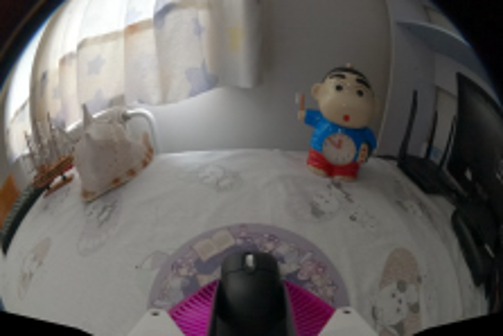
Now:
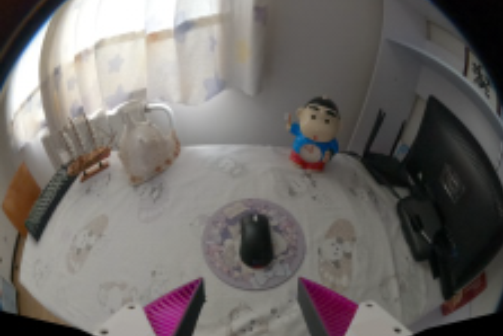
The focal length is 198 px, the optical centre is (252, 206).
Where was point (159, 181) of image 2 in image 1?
[114, 197]
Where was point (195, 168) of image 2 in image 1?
[164, 179]
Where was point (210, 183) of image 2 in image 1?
[181, 200]
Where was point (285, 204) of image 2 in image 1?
[307, 230]
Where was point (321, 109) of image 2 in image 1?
[348, 76]
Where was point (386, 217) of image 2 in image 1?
[445, 237]
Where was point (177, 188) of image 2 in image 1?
[132, 207]
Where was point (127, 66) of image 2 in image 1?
[107, 68]
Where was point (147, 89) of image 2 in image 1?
[125, 91]
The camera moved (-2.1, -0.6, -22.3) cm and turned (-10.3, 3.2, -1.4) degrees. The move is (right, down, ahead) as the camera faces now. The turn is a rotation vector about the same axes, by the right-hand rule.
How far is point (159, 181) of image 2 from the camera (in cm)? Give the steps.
Same point in image 1: (114, 197)
Lens distortion: too large to triangulate
Depth by eye ~ 51.2 cm
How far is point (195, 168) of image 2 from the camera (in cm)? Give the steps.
Same point in image 1: (164, 179)
Lens distortion: too large to triangulate
Depth by eye ~ 55.6 cm
